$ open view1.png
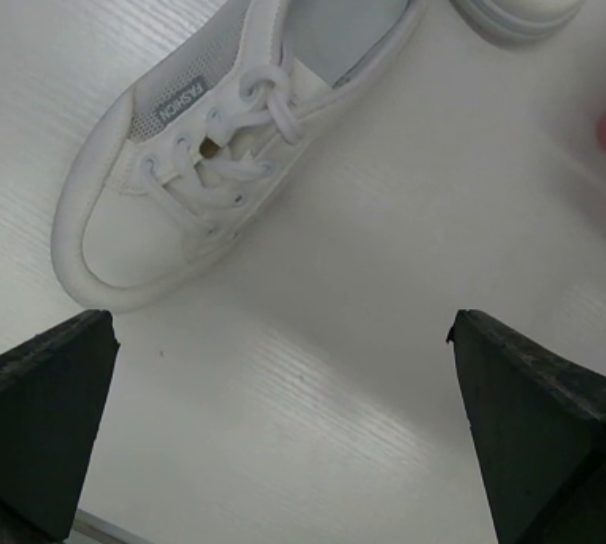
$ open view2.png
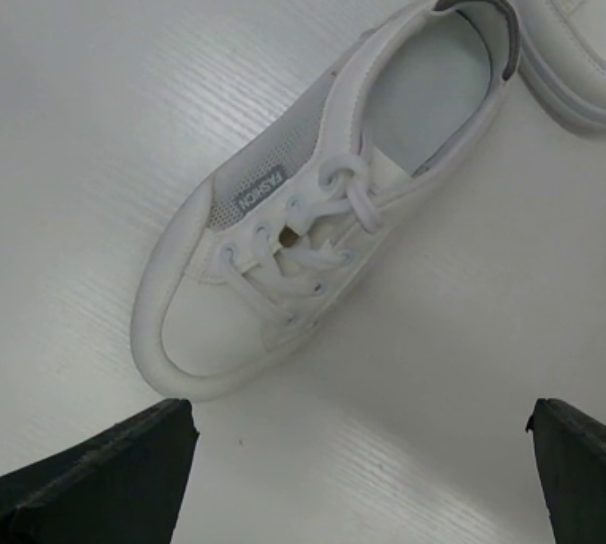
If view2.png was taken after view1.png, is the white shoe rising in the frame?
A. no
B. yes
A.
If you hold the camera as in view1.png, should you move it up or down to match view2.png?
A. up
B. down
A.
